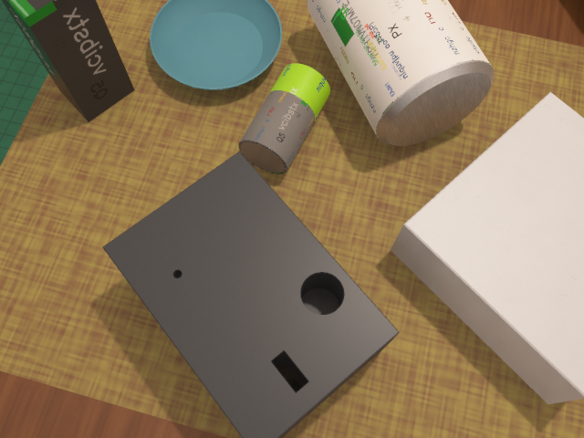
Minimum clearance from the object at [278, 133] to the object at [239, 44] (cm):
1.1
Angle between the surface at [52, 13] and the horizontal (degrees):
90
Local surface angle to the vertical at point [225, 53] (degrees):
90
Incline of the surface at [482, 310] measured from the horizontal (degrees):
90
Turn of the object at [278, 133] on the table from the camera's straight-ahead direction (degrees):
26
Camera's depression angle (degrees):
68
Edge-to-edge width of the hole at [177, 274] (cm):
0.4
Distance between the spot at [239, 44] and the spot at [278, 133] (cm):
9.6
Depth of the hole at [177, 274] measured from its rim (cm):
0.7
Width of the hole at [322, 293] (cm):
2.1
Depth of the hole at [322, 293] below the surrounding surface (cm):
3.0
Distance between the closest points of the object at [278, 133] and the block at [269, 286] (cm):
1.9
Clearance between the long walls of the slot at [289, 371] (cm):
0.8
